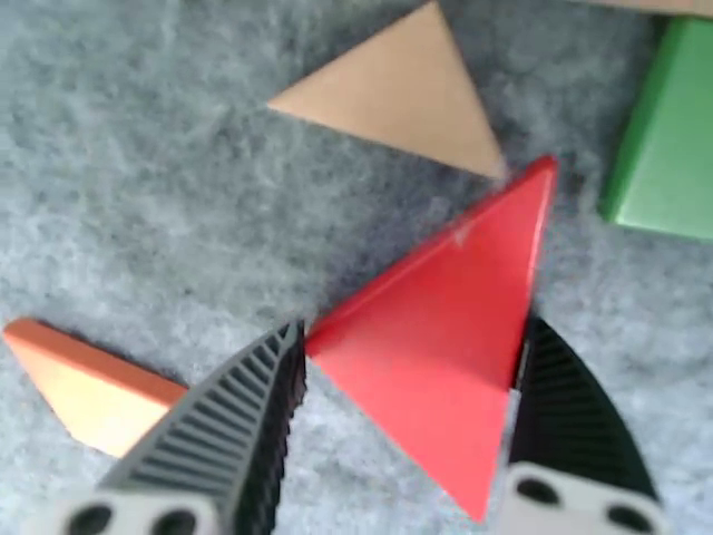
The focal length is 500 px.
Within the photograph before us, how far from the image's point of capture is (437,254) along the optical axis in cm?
10.7

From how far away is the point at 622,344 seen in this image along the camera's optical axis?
0.119 m

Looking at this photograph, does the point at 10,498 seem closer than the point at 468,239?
No

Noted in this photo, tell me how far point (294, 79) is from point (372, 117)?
1.8 centimetres

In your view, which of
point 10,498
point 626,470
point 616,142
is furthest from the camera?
point 10,498

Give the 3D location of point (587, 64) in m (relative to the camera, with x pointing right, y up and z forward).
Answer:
(0.044, 0.039, 0.095)

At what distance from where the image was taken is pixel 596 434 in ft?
0.279

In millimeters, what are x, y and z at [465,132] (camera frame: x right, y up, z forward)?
(21, 27, 98)

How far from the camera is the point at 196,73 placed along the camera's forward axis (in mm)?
102

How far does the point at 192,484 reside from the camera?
0.079 metres

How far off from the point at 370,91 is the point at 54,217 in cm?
8.1

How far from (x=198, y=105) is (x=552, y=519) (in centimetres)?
9.8

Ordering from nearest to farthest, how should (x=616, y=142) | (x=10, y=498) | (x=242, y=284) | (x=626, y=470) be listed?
(x=626, y=470), (x=616, y=142), (x=242, y=284), (x=10, y=498)

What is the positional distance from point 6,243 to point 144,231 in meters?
0.037

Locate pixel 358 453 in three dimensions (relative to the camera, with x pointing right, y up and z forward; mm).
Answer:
(0, -50, 139)

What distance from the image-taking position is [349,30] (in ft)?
0.316

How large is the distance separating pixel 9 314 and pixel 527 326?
131mm

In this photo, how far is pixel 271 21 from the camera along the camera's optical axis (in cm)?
9.7

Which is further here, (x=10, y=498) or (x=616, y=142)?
(x=10, y=498)

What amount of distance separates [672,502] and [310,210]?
12.6 cm

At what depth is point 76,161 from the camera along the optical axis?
0.371 ft

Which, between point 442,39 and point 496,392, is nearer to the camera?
point 442,39

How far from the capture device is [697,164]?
93 millimetres
